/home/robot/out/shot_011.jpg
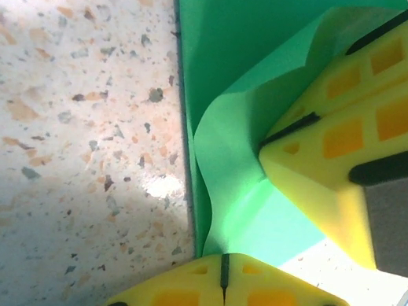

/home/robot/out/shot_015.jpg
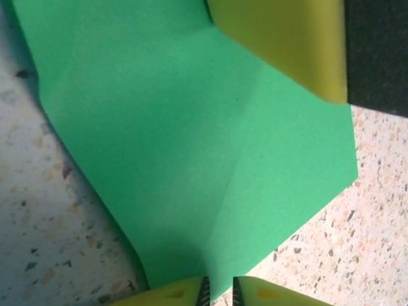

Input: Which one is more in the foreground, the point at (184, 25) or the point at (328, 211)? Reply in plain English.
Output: Pretty sure it's the point at (184, 25).
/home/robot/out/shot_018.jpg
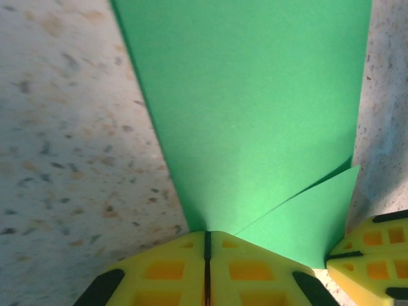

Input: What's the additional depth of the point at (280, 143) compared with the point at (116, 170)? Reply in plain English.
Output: The point at (280, 143) is 3.3 centimeters farther back.
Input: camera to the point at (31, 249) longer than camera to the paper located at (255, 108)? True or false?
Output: false
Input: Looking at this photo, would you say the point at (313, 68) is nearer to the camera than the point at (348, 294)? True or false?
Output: true
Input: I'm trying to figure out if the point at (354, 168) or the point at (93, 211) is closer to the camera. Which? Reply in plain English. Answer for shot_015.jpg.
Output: Should be the point at (93, 211).
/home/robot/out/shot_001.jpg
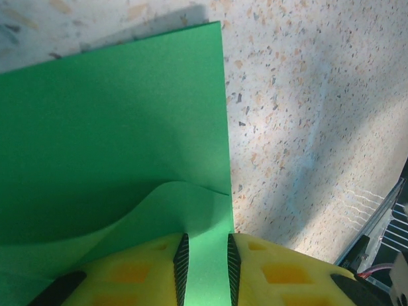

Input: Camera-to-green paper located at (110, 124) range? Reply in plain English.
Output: About 5.8 centimeters from the camera.
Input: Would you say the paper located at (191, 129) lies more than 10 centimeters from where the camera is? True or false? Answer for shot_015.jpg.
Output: false
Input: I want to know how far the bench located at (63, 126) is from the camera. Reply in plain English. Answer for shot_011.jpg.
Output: Depth: 6.3 centimeters.
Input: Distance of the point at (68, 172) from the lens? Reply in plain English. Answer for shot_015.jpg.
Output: The point at (68, 172) sits about 6.8 centimeters away.
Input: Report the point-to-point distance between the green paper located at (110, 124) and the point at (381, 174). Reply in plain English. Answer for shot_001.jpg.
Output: About 37.3 centimeters apart.
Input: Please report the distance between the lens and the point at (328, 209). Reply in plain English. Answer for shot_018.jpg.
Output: That's 13.8 centimeters.
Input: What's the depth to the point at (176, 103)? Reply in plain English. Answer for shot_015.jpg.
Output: Close to 7.9 centimeters.
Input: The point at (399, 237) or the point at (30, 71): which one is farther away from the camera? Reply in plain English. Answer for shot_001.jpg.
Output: The more distant is the point at (399, 237).
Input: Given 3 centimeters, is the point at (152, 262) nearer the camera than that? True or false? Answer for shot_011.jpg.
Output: false
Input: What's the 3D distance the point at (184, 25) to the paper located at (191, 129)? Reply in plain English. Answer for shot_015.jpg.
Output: Roughly 2.4 centimeters in a straight line.
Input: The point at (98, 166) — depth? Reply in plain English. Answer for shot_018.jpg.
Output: 6.6 centimeters.
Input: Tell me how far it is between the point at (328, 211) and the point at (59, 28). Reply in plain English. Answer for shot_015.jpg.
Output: I get 10.6 centimeters.
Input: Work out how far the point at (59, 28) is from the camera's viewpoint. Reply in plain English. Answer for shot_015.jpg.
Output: Approximately 6.3 centimeters.
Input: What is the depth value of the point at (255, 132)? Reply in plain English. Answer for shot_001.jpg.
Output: Close to 10.2 centimeters.
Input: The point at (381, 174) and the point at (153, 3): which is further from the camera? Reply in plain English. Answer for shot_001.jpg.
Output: The point at (381, 174) is farther.
